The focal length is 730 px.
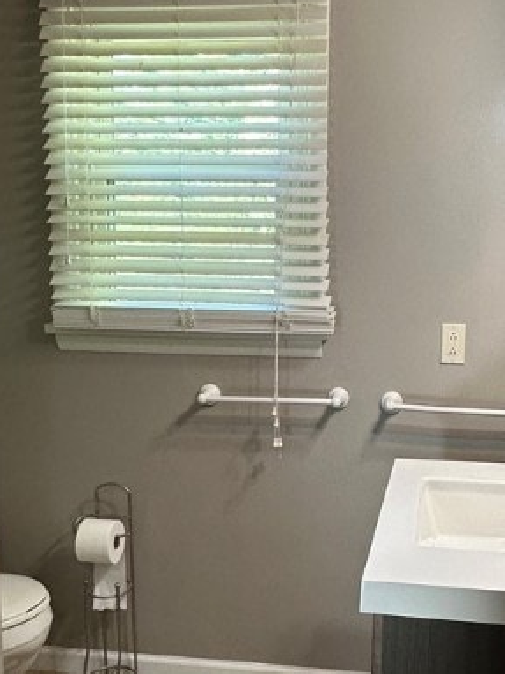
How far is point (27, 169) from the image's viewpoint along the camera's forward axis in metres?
2.52

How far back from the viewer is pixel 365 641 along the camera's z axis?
7.74ft

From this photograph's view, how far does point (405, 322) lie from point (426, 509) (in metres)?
0.73

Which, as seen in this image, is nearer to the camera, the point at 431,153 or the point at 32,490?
the point at 431,153

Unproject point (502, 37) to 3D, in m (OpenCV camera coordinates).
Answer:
(0.74, -0.89, 2.12)

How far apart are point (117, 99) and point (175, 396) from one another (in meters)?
0.95

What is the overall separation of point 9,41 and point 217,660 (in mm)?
2147

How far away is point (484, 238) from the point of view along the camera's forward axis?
2173 mm

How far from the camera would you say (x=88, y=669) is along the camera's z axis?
2590 mm

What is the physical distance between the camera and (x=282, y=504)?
2388 millimetres

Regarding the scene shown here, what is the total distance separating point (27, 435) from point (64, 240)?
0.68 meters

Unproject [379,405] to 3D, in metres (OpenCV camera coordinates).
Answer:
(0.40, 0.22, 2.28)

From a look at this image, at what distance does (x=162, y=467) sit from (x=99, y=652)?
709mm

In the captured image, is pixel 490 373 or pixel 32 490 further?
pixel 32 490

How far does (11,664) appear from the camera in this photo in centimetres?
212

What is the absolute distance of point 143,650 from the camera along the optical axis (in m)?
2.56

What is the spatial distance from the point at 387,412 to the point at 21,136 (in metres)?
1.48

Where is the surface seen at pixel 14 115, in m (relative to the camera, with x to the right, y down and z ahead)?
(-0.75, -0.71, 2.52)

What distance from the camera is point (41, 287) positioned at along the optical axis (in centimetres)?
255

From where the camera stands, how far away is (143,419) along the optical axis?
2487 mm
